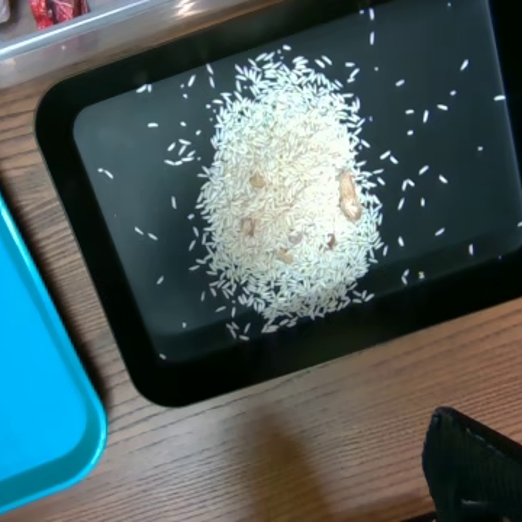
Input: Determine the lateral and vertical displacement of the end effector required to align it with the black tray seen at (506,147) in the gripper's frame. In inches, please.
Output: 7.3 in right and 0.6 in up
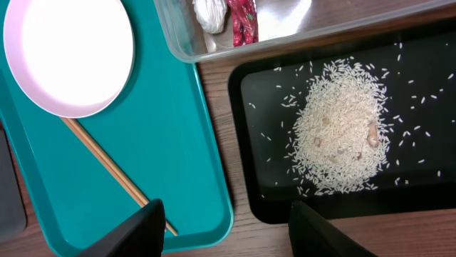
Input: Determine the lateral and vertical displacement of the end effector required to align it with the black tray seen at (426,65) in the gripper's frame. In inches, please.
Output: 8.6 in right and 1.1 in up
